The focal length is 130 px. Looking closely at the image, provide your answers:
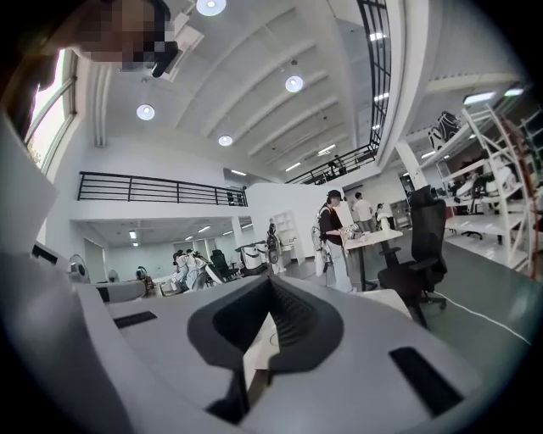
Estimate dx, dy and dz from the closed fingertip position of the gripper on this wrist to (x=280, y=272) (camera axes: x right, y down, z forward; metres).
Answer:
(0.336, 1.792, 3.578)

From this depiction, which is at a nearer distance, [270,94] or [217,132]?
[270,94]

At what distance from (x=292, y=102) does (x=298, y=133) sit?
1.75m

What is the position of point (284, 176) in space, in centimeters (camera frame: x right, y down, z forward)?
(112.8, -273.6, 935.2)

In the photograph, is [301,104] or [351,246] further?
[301,104]

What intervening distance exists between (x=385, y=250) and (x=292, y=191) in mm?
3764

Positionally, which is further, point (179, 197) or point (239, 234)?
point (239, 234)

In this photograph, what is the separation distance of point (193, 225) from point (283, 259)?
153.39 inches

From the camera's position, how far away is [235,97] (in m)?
3.54

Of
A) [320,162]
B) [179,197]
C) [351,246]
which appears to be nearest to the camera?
[351,246]

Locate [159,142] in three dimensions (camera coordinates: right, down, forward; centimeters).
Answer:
(-408.7, -259.1, 343.2)

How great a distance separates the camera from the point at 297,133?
5.79m

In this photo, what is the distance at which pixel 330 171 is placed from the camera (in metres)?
5.41

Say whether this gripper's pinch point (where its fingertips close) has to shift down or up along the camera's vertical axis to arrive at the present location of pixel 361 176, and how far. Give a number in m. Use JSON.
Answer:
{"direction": "up", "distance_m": 1.467}

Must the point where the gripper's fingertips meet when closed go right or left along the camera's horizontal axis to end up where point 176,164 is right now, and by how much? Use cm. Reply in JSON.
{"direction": "left", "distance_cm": 343.0}

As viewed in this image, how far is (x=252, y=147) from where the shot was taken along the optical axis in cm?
635.9

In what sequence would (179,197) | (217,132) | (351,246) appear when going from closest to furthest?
1. (351,246)
2. (179,197)
3. (217,132)

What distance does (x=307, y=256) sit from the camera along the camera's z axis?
4229 millimetres

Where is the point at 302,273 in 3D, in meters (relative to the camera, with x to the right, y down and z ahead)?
(0.863, 1.602, 3.103)

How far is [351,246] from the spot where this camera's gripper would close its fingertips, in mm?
1615

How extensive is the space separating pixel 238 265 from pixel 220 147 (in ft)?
17.51

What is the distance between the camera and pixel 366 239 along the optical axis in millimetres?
1353

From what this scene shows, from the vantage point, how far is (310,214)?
423.1cm

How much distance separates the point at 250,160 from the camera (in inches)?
276.00

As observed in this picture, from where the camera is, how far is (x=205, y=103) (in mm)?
3418

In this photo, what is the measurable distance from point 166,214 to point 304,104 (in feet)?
21.40

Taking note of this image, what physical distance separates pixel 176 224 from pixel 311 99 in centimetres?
734.7
